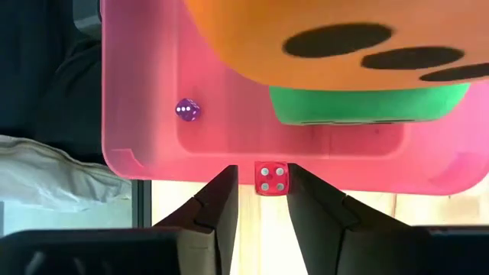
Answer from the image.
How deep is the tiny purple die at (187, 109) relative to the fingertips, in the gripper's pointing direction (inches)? It's 3.4 in.
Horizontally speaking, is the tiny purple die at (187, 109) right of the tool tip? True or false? False
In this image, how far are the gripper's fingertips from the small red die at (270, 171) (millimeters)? That's about 10 mm.
